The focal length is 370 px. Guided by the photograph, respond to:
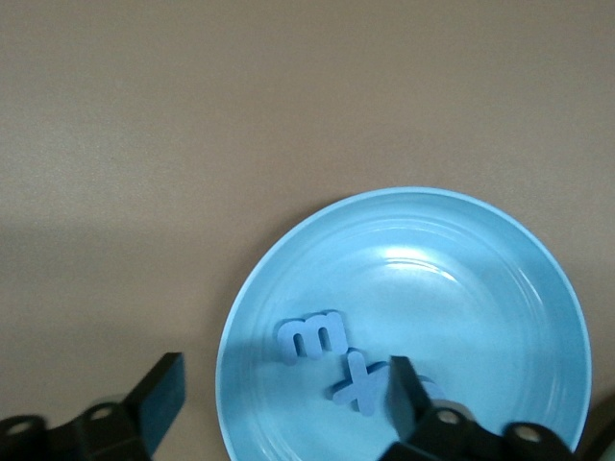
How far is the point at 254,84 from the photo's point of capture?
0.682ft

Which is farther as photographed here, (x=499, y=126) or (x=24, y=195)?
(x=499, y=126)

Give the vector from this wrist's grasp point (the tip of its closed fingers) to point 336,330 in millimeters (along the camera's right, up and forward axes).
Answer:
(25, 9, 40)

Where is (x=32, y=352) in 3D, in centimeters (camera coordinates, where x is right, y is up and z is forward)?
(-15.1, -6.4, 20.1)

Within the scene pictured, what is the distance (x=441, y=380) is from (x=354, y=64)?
188 mm

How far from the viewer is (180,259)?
0.207 m

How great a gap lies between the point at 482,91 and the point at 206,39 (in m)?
0.162

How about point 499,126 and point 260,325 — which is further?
point 499,126

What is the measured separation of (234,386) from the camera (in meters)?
0.191

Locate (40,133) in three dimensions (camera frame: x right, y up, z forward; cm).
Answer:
(-14.5, 5.4, 19.9)

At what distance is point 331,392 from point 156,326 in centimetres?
10.4

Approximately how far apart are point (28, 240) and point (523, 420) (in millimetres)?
292

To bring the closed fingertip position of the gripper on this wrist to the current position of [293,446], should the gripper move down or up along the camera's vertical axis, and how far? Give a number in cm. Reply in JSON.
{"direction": "down", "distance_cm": 5.4}

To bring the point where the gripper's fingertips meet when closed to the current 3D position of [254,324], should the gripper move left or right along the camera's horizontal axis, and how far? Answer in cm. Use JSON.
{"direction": "left", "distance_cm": 1.9}

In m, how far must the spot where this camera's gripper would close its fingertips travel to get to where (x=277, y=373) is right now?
0.042

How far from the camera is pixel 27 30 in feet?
0.648

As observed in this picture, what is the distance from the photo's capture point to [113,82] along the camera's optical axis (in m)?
0.202

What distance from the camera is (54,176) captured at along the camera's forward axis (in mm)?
200

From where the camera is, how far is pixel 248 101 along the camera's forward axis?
208 millimetres

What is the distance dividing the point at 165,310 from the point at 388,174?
14.8 centimetres

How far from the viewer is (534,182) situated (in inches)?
8.78

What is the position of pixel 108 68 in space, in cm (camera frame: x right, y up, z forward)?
(-11.0, 9.1, 20.1)

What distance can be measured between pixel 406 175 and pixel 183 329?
0.508 feet

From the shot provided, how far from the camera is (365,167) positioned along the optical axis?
0.214 m
